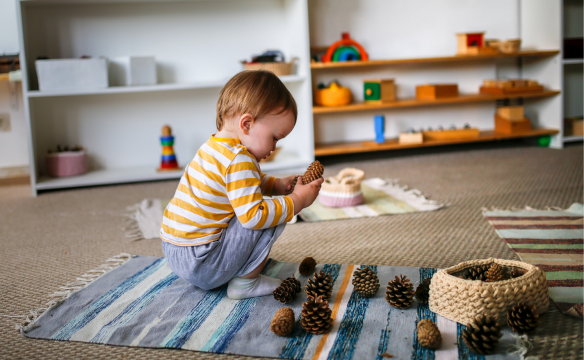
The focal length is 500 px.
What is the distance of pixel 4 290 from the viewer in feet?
3.64

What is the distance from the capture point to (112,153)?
2.57 m

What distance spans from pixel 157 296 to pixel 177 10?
185 centimetres

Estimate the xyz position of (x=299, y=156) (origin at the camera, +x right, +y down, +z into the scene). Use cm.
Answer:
(4, -12, 257)

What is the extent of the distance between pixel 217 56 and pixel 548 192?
167 cm

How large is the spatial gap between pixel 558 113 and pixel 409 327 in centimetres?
232

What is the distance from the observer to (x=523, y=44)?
112 inches

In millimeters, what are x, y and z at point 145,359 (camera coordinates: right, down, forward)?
(-237, 290, 803)

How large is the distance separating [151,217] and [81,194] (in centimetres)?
63

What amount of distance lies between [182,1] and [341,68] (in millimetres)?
898

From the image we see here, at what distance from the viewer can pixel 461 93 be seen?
9.38 feet

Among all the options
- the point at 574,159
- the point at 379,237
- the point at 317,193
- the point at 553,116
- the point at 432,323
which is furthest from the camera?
the point at 553,116

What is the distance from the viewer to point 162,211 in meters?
1.77

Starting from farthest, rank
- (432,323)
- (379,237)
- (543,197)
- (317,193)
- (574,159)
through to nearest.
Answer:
(574,159) → (543,197) → (379,237) → (317,193) → (432,323)

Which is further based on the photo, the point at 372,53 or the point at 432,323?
the point at 372,53

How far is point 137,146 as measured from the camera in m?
2.59

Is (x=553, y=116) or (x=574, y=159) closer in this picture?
(x=574, y=159)

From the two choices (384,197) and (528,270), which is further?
(384,197)

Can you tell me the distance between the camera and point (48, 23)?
2383 millimetres

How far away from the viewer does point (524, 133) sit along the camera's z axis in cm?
267

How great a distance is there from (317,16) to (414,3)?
1.82ft

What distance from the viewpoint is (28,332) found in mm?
898

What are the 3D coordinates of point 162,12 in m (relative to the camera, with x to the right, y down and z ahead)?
(-0.64, -0.84, 2.48)
